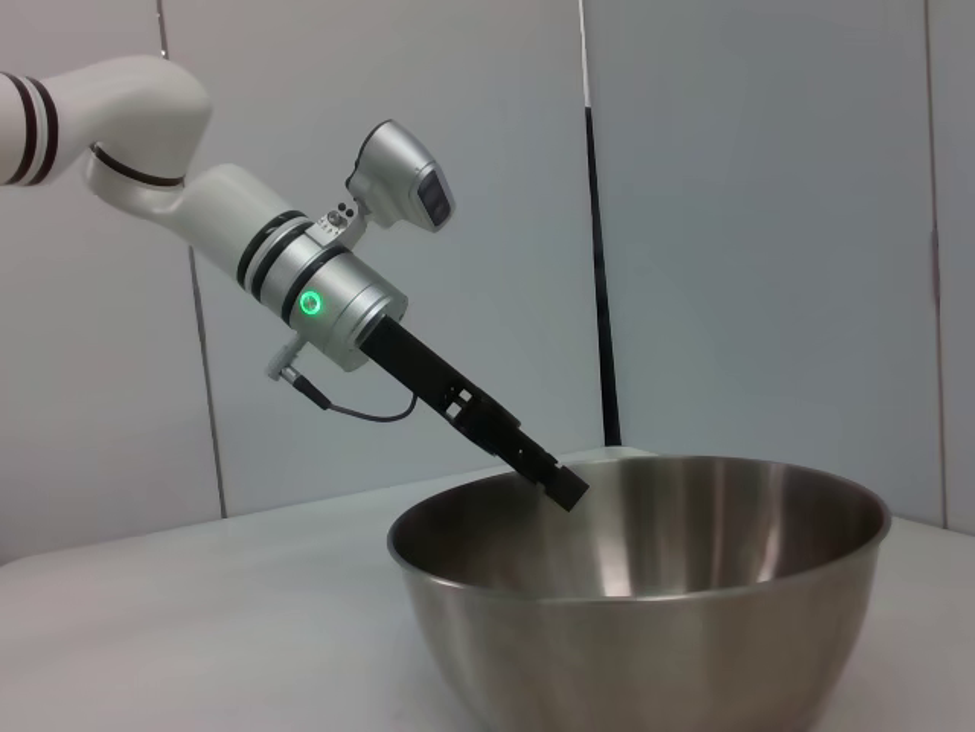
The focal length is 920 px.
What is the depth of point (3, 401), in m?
0.765
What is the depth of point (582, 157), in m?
0.964
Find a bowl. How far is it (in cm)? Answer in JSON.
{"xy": [695, 601], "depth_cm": 31.6}
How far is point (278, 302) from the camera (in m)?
0.508
